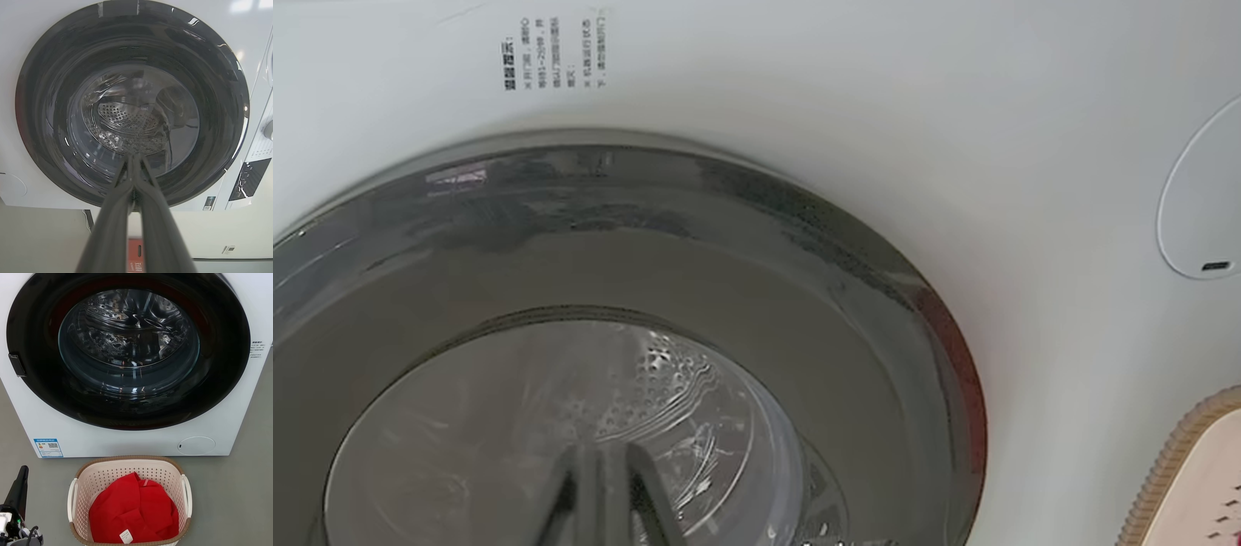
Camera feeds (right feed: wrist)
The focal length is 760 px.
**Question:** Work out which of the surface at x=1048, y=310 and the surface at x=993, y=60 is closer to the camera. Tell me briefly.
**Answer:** The surface at x=993, y=60, it seems.

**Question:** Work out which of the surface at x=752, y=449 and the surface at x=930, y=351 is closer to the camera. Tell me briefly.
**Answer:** The surface at x=930, y=351, it seems.

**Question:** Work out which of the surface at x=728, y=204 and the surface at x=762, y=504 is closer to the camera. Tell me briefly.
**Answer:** The surface at x=728, y=204, it seems.

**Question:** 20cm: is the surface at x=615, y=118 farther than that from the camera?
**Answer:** yes

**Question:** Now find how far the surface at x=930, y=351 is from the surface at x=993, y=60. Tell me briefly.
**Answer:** ~13cm

